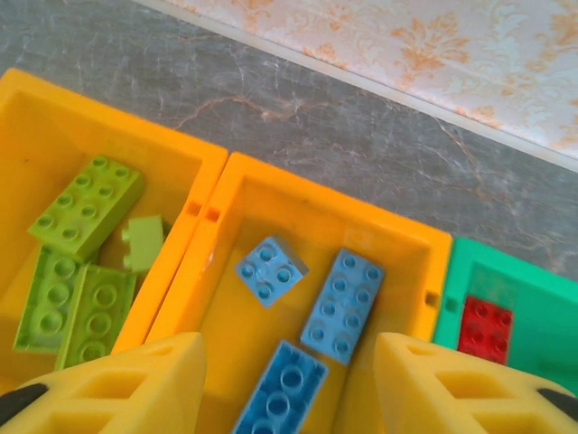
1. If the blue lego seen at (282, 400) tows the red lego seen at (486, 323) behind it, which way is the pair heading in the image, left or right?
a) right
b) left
b)
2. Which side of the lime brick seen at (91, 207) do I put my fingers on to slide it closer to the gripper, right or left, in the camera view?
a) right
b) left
b)
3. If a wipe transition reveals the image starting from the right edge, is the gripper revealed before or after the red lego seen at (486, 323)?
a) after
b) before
a)
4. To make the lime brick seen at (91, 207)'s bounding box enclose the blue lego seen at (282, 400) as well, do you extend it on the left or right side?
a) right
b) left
a)
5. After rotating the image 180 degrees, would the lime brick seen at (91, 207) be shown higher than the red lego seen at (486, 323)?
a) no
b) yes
a)
